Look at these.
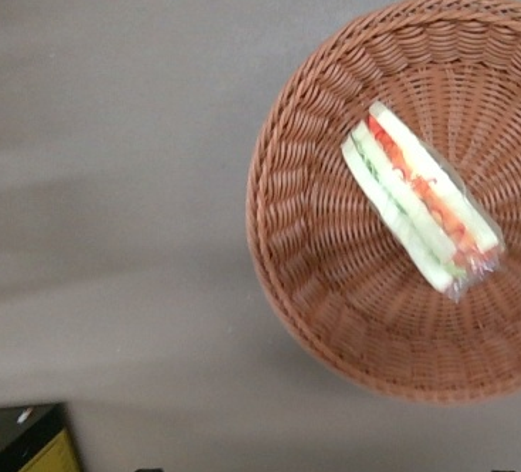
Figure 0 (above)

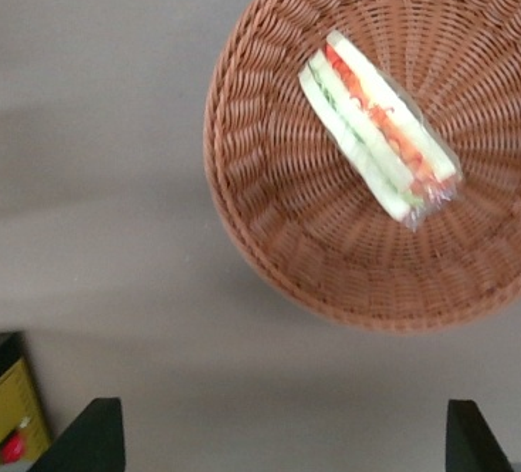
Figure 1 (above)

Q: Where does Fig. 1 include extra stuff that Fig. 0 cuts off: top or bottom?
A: Bottom
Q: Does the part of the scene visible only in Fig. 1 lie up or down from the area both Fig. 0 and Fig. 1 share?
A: Down
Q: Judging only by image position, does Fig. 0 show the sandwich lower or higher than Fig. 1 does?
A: Lower
